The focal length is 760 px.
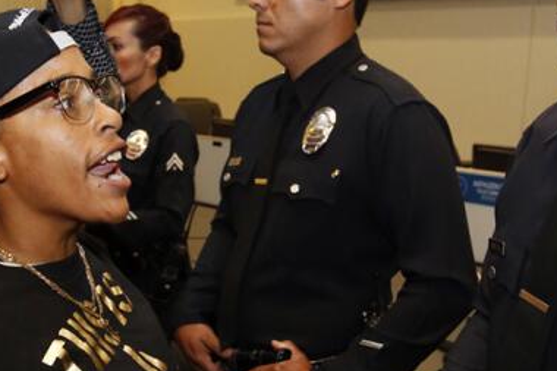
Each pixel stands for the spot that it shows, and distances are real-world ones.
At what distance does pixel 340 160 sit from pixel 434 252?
0.95 feet

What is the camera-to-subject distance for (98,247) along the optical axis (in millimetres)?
1453

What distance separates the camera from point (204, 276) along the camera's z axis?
1979 mm

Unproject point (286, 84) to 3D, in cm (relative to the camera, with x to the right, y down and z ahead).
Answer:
(2, -25, 197)

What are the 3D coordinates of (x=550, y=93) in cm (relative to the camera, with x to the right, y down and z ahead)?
(155, -52, 463)

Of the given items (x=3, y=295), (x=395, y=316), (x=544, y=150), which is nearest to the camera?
(x=3, y=295)

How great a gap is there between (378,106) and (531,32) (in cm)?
326

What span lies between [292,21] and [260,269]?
0.59 m

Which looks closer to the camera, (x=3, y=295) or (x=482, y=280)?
(x=3, y=295)

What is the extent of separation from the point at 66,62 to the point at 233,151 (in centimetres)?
93

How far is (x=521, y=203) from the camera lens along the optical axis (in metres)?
1.27

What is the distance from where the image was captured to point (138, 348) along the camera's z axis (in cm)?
114

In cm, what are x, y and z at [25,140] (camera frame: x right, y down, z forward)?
(-37, -7, 109)

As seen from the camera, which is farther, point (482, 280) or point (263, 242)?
point (263, 242)

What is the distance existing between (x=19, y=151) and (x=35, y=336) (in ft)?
0.91

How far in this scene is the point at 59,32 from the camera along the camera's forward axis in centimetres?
119

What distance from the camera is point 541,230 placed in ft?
3.82

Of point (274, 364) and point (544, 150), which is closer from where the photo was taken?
point (544, 150)

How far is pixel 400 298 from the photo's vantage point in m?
1.64

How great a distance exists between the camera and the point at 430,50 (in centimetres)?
525

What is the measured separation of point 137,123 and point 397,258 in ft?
4.02

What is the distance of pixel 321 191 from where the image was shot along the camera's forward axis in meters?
1.72

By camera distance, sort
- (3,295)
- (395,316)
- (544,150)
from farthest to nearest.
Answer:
(395,316) → (544,150) → (3,295)
